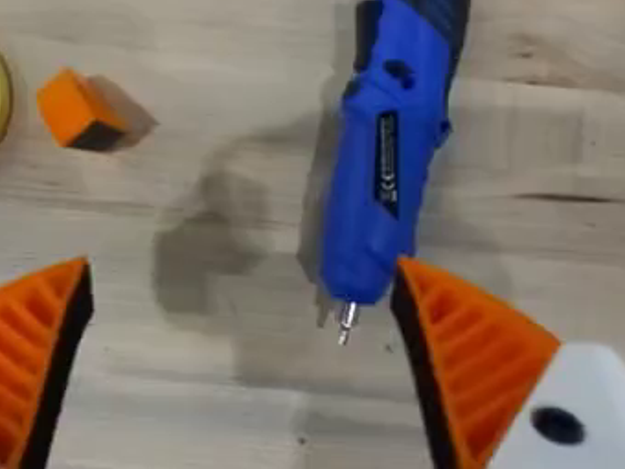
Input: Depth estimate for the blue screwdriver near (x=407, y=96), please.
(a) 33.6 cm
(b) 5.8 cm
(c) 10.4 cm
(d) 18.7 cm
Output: a
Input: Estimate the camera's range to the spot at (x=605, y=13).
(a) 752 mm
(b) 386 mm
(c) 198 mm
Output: b
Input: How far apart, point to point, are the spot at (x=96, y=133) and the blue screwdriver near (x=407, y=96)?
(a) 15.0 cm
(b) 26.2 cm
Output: a
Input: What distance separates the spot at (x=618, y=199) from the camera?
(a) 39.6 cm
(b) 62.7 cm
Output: a
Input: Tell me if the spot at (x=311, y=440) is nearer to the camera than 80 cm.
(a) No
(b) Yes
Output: b
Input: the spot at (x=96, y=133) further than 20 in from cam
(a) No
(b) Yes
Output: a
